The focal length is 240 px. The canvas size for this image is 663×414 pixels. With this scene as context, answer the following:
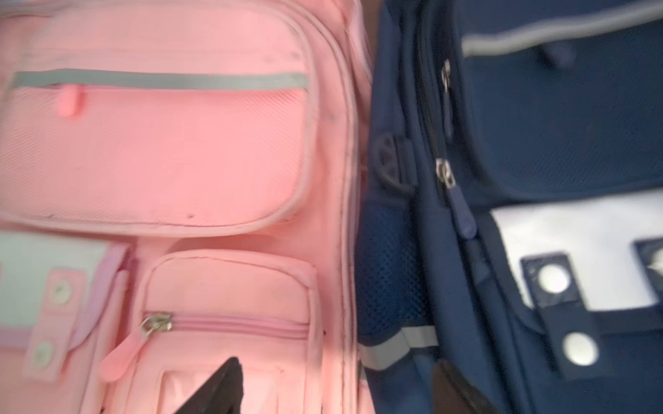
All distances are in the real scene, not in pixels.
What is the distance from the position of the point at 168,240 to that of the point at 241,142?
0.256 feet

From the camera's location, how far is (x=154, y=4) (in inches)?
7.42

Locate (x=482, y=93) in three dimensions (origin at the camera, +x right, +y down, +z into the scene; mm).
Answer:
(103, -73, 166)

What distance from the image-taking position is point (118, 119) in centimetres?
17.2

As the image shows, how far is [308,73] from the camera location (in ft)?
0.554

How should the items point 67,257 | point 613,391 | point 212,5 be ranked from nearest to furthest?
point 613,391 < point 67,257 < point 212,5

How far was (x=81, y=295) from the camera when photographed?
0.152m

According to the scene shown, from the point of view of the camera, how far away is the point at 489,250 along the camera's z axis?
144mm

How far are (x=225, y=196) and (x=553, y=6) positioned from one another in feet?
0.814

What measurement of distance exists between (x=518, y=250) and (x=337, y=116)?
0.139m

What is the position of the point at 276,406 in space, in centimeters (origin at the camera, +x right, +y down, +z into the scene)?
(-3.3, 11.2, 14.5)

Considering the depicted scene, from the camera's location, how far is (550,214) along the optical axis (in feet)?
0.472

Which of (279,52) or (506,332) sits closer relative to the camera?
(506,332)

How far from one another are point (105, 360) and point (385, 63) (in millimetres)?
251

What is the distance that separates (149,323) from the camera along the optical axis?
14.8 cm

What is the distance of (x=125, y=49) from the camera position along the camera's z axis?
179 millimetres

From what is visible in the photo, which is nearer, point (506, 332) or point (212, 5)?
point (506, 332)
